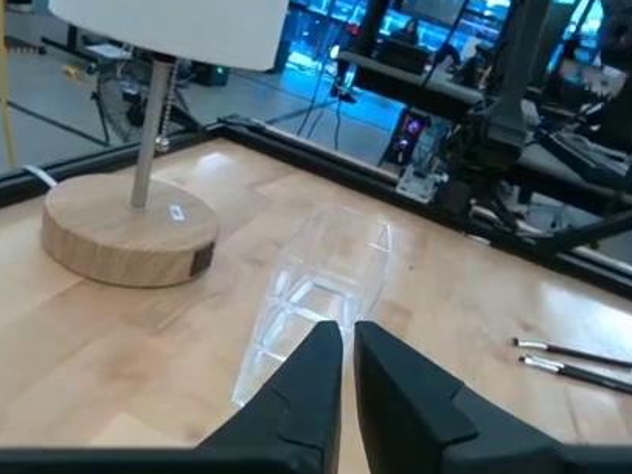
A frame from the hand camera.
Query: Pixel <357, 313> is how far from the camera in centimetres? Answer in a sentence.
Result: I'd estimate 44.2 centimetres.
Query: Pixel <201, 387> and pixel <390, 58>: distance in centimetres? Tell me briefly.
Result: Estimated: 99.2 centimetres.
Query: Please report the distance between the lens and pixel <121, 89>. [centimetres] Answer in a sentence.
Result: I'd estimate 320.8 centimetres.
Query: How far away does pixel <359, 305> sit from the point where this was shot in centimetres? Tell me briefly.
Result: Estimated at 45.3 centimetres.
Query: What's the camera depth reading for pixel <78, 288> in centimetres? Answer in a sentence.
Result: Its depth is about 35.6 centimetres.
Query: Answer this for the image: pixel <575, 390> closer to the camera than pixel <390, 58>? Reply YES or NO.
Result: YES
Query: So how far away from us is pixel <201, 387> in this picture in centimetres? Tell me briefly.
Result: Looks like 30.8 centimetres.
